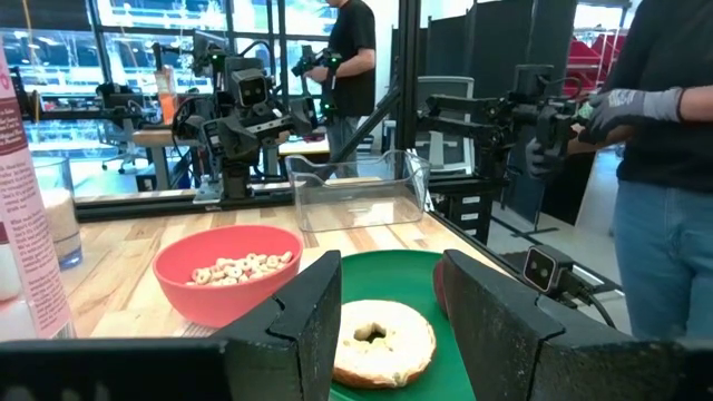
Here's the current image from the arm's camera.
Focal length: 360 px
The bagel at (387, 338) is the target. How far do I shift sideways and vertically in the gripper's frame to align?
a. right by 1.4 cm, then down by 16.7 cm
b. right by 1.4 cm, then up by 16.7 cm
a
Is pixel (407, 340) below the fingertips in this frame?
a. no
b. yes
b
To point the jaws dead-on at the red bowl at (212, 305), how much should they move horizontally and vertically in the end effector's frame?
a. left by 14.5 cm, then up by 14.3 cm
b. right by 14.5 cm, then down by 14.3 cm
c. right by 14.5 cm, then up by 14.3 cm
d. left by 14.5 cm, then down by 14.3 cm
d
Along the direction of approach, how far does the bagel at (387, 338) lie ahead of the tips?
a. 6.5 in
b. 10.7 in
a
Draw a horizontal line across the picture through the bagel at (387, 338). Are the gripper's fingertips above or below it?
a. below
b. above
b
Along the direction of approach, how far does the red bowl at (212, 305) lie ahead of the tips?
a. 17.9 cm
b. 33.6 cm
a
